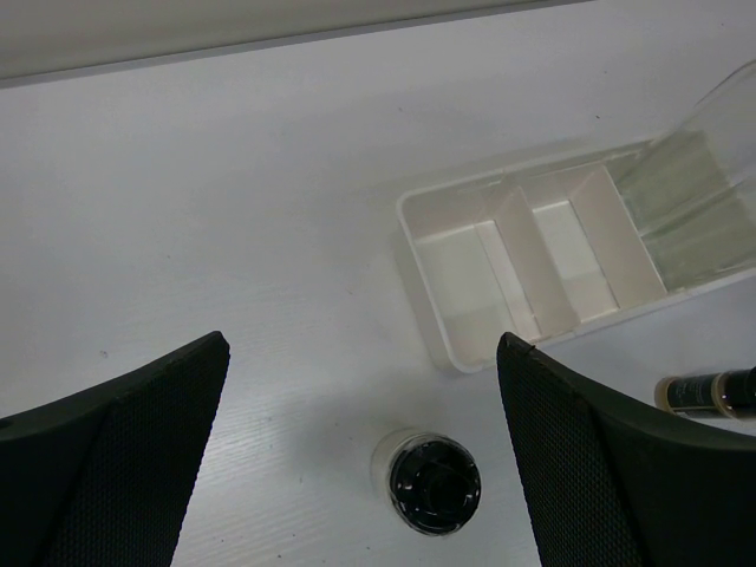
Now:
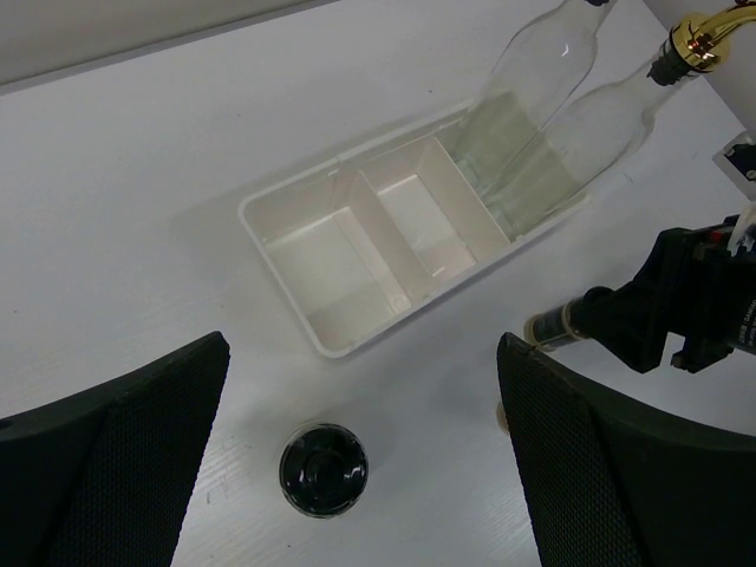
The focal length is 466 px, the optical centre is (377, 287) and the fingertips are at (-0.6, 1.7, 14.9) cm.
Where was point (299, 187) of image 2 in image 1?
[459, 190]
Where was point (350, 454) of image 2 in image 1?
[468, 476]
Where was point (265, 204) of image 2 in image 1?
[423, 201]
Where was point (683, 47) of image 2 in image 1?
out of view
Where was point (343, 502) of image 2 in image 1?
[452, 524]
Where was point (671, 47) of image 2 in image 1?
out of view
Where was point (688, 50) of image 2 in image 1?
out of view
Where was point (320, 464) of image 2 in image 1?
[435, 478]
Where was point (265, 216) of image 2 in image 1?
[417, 212]
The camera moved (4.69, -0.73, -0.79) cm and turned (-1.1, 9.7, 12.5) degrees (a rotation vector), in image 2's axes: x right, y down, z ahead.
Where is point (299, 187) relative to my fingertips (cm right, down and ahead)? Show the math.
Match in image 1: (459, 190)
Lens distortion: small
Without the rotation = (459, 190) rotated by (1.1, -9.7, -12.5) degrees = (356, 175)
Parallax in x = 356 − 299 = 57 px
Pixels from centre = 356 − 377 = -21 px
Depth = (focal length × move right − pixels from centre × move ahead) ÷ parallax = (466 × 4.69 − (-21) × (-0.79)) ÷ 57 = (2185.54 − 16.59) ÷ 57 = 2168.95 ÷ 57 = 38.1 cm
Right of the camera = (x − centre x) × depth ÷ focal length = (299 − 377) × 38.1 ÷ 466 = -6.4 cm
Down from the camera = (y − centre y) × depth ÷ focal length = (187 − 287) × 38.1 ÷ 466 = -8.2 cm
From the fingertips = (right, down, depth) − fingertips = (-6.4, -8.2, 38.1) − (-0.6, 1.7, 14.9) = (-5.8, -9.9, 23.2) cm
Between the fingers? no
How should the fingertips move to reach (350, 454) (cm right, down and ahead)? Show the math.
Match in image 1: (468, 476)
Lens distortion: small
Without the rotation = (468, 476) rotated by (1.1, -9.7, -12.5) degrees = (425, 446)
Parallax in x = 425 − 350 = 75 px
Pixels from centre = 425 − 377 = 48 px
Depth = (focal length × move right − pixels from centre × move ahead) ÷ parallax = (466 × 4.69 − 48 × (-0.79)) ÷ 75 = (2185.54 − (-37.92)) ÷ 75 = 2223.46 ÷ 75 = 29.6 cm
Right of the camera = (x − centre x) × depth ÷ focal length = (350 − 377) × 29.6 ÷ 466 = -1.7 cm
Down from the camera = (y − centre y) × depth ÷ focal length = (454 − 287) × 29.6 ÷ 466 = 10.6 cm
From the fingertips = (right, down, depth) − fingertips = (-1.7, 10.6, 29.6) − (-0.6, 1.7, 14.9) = (-1.1, 8.9, 14.7) cm
Between the fingers? no
